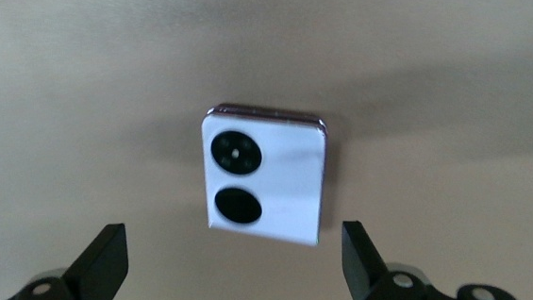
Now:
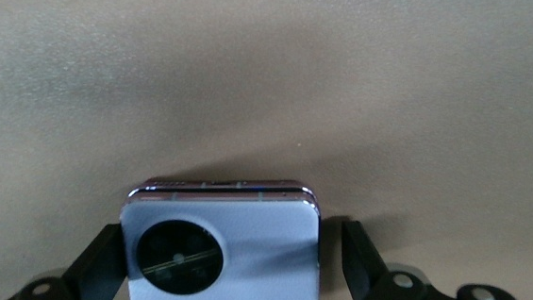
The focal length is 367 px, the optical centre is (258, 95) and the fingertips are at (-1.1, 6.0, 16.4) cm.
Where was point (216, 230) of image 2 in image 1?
[259, 140]
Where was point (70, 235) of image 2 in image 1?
[171, 133]
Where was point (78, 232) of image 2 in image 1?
[176, 132]
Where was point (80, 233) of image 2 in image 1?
[178, 132]
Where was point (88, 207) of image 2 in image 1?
[182, 117]
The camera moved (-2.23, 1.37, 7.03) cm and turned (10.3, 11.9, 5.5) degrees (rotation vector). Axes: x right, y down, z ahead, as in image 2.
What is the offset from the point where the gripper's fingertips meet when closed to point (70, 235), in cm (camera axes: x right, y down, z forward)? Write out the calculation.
Same point in image 1: (171, 133)
Lens distortion: small, but there's too little parallax to triangulate reliably
Depth by eye ~ 15.1 cm
Right of the camera ~ -7.9 cm
Down from the camera ~ 5.8 cm
From the fingertips = (right, down, depth) - fingertips = (-7.9, 5.8, 15.1) - (-1.1, 6.0, 16.4) = (-6.8, -0.2, -1.3) cm
Would closing now pinch that exact spot? no
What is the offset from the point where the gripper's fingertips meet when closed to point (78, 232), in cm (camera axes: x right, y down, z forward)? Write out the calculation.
Same point in image 1: (176, 132)
Lens distortion: small, but there's too little parallax to triangulate reliably
Depth by eye ~ 15.1 cm
Right of the camera = (x - centre x) * depth / focal length = (78 - 258) * 15.1 / 367 = -7.4 cm
Down from the camera = (y - centre y) * depth / focal length = (232 - 95) * 15.1 / 367 = 5.6 cm
From the fingertips = (right, down, depth) - fingertips = (-7.4, 5.6, 15.1) - (-1.1, 6.0, 16.4) = (-6.3, -0.4, -1.3) cm
Would closing now pinch that exact spot? no
